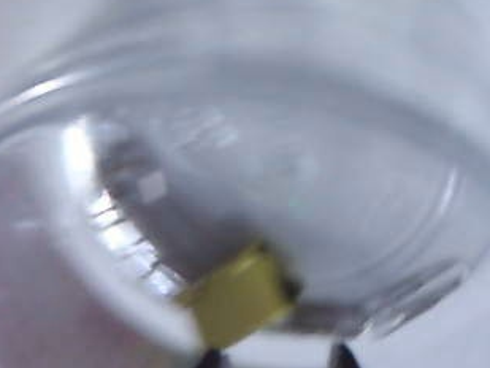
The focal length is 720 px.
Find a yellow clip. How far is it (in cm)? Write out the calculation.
Pixel: (246, 294)
Edges: (219, 267), (259, 328)
Size in pixels = sqrt((259 - 219)**2 + (328 - 267)**2) = 73 px
Actual size ~ 1.7 cm
Depth = focal length * actual size / size in pixels = 720 * 1.7 / 73 = 16.8 cm
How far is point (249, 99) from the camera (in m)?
0.149
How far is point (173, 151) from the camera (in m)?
0.155
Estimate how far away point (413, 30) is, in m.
0.140
